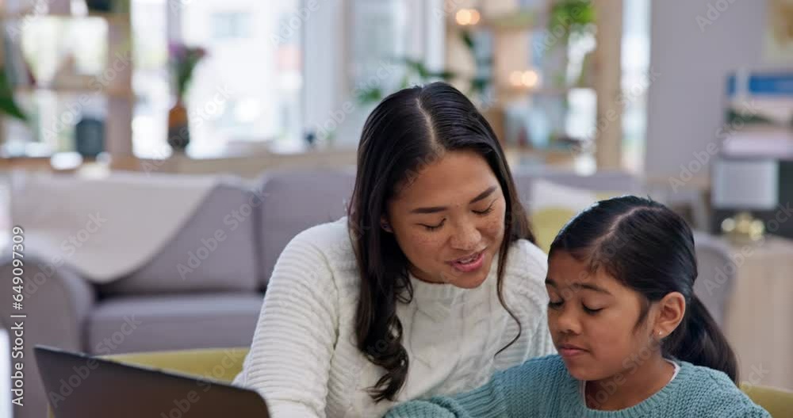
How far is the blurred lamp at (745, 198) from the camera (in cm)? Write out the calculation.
Opposite edges: (746, 158), (746, 241)
Physical size ≈ 34.2 cm
Apparent size = 241 - 158 = 83 px
Focal length ≈ 970 px
Distance = focal length × physical size / apparent size = 970 × 34.2 / 83 = 399.7 cm
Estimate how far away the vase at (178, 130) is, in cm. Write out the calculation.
Opposite edges: (178, 100), (178, 153)
Physical size ≈ 26.1 cm
Apparent size = 153 - 100 = 53 px
Distance = focal length × physical size / apparent size = 970 × 26.1 / 53 = 477.7 cm
